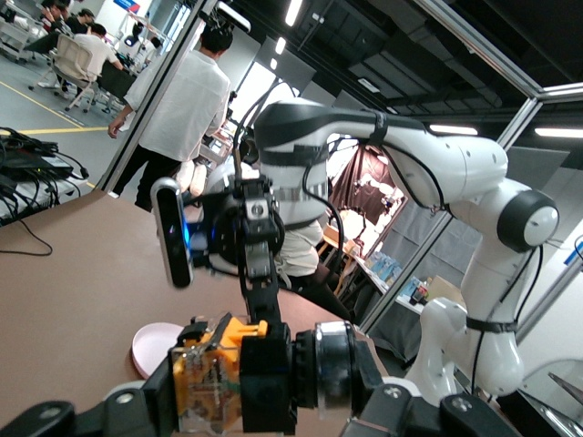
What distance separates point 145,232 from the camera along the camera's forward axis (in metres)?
1.19

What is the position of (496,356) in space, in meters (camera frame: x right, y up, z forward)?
(0.395, -0.262, 0.683)

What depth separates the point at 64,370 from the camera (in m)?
0.57

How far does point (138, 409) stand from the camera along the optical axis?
0.346ft

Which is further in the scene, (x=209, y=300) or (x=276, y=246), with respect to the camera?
(x=209, y=300)

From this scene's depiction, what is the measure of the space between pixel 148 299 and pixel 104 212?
0.44 metres

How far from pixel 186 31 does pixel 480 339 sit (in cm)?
122.5

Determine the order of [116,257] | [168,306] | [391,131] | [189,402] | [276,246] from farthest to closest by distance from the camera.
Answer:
[116,257], [168,306], [391,131], [276,246], [189,402]

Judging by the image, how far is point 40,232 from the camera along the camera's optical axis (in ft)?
2.82

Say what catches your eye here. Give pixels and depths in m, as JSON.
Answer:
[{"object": "orange switch", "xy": [226, 371], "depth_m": 0.121}]

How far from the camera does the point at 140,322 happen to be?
2.543 feet

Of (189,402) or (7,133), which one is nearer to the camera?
(189,402)

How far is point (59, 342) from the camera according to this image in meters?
0.61

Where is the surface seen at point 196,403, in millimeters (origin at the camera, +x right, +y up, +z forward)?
(-34, -63, 122)

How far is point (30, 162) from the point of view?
3.409 ft

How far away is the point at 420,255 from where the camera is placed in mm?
1614

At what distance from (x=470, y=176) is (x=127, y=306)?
0.76 meters

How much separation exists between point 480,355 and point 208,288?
2.468ft
